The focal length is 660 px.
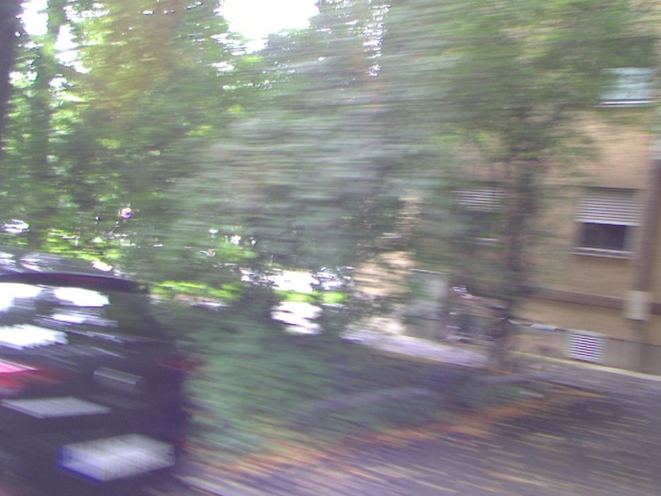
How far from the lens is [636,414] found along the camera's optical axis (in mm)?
8200

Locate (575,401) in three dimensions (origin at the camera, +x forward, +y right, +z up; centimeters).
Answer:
(868, 325, -196)

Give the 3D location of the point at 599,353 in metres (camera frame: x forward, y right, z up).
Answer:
(12.50, 5.12, -1.94)

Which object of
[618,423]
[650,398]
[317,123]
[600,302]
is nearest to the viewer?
[317,123]

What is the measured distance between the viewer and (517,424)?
694cm

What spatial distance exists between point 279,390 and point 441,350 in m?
6.75

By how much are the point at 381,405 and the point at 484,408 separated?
1626 millimetres

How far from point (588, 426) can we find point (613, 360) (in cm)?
571

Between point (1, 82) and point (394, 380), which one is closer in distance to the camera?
point (394, 380)

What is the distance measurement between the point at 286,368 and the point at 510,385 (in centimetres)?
329

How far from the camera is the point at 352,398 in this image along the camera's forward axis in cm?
614

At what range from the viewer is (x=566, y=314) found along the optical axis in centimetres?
1290

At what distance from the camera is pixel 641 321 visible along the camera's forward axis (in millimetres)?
12061

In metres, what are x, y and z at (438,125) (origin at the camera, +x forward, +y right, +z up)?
(4.12, 0.67, 0.72)

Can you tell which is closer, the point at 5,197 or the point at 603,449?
the point at 603,449

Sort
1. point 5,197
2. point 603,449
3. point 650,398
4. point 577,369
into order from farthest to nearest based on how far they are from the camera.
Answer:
point 577,369 > point 5,197 > point 650,398 > point 603,449

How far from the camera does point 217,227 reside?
5.36 metres

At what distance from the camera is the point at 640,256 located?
12301 millimetres

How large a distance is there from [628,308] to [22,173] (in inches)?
419

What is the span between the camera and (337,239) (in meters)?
4.88

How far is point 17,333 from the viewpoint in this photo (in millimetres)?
2963

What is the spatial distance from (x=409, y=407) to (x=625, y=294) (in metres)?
7.53

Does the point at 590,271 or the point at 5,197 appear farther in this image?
the point at 590,271
